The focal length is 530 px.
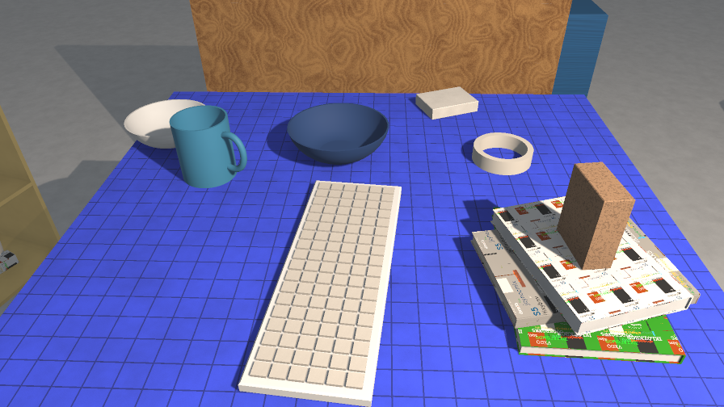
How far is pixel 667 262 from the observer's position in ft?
2.030

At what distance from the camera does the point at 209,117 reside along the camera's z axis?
0.822 m

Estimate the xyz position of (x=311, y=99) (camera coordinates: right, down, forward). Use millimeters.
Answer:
(-101, -207, 1052)

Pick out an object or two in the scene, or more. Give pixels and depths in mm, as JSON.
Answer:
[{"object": "book", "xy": [588, 289], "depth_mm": 558}, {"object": "keyboard", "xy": [329, 299], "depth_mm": 594}, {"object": "mug", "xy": [206, 146], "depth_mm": 764}, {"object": "bowl", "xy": [338, 132], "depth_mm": 922}]

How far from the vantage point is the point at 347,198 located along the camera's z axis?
75.2 centimetres

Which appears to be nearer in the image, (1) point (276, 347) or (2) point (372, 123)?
(1) point (276, 347)

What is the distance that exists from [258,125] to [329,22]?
39.0 cm

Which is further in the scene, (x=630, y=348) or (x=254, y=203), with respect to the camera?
(x=254, y=203)

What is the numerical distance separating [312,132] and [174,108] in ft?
0.874

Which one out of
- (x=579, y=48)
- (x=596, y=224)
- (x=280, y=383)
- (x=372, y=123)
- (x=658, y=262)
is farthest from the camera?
(x=579, y=48)

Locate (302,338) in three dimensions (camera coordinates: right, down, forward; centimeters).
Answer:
(-6.2, 14.1, 55.0)

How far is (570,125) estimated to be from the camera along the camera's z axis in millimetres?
955

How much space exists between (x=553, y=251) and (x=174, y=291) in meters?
0.449

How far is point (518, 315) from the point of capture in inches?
21.90

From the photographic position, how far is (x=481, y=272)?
65.1 cm

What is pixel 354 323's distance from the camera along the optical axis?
566 millimetres

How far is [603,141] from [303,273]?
1.938ft

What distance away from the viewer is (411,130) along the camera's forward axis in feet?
3.104
